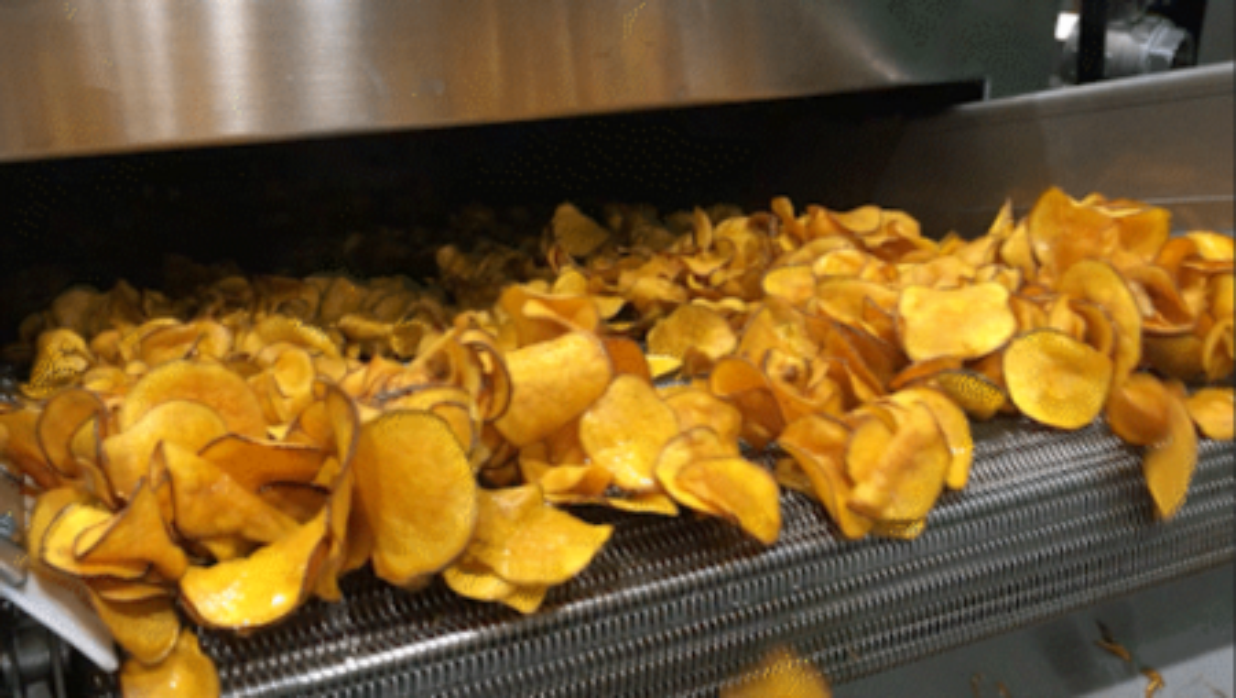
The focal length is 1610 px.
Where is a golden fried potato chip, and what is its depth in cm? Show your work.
Position in the image: (416, 493)
Edge pixels: (405, 410), (424, 575)
Size in pixels = sqrt((424 - 405)^2 + (575 - 410)^2) = 166 px
True size ≈ 5.5 cm
Depth = focal length * true size / size in pixels = 1610 * 5.5 / 166 = 53.3 cm
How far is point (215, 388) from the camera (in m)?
0.59
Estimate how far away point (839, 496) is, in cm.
60.7
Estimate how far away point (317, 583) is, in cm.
53.7
